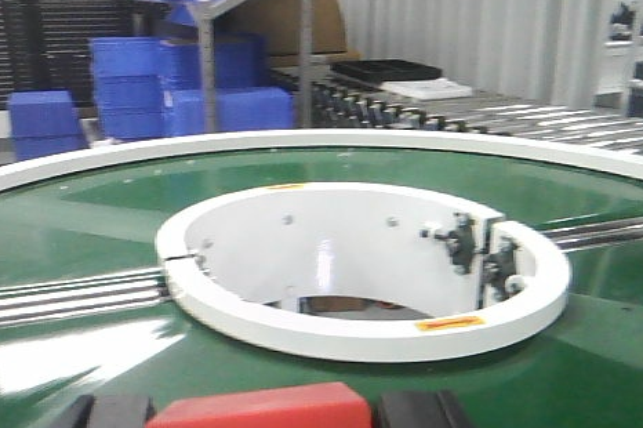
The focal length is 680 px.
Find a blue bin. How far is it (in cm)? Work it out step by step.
Pixel: (117, 55)
Edge pixels: (93, 57), (156, 57)
Apparent size = 156 - 93 = 63 px
Physical size ~ 32.3 cm
Distance = focal length * physical size / apparent size = 680 * 32.3 / 63 = 348.6 cm
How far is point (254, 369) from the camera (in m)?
0.766
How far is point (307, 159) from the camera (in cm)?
170.5
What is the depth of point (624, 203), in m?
1.311
